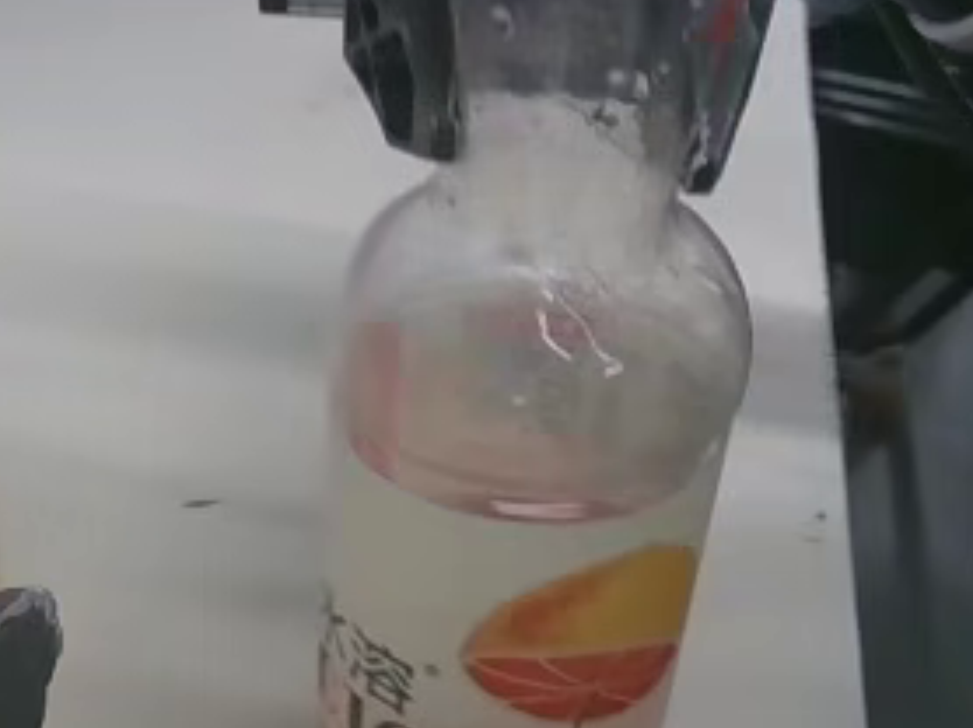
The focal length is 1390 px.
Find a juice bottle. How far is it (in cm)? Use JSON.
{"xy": [544, 369], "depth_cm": 18.8}
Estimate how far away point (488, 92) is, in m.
0.18
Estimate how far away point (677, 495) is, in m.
0.20
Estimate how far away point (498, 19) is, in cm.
17.5
